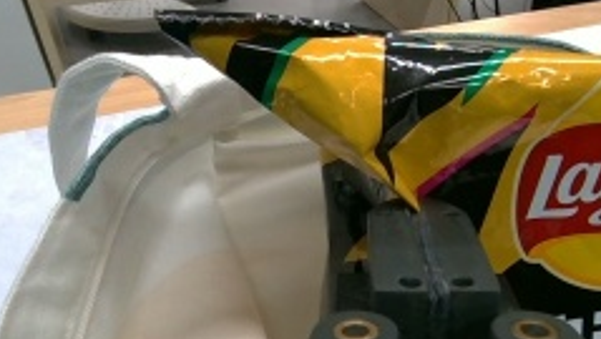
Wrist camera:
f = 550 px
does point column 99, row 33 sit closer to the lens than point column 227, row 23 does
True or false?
False
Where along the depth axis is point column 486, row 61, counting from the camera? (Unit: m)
The camera sees point column 486, row 61 at a depth of 0.101 meters.
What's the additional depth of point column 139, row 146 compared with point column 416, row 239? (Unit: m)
Along the optical axis, point column 139, row 146 is offset behind point column 416, row 239 by 0.101 meters.
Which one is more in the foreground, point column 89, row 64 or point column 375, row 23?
Out of point column 89, row 64 and point column 375, row 23, closest to the camera is point column 89, row 64.
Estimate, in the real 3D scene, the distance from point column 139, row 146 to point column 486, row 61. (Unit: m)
Measured point to point, point column 139, row 146 and point column 486, row 61 are 0.129 meters apart.
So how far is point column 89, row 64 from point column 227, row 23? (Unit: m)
distance from point column 89, row 64 to point column 227, row 23 is roughly 0.100 meters
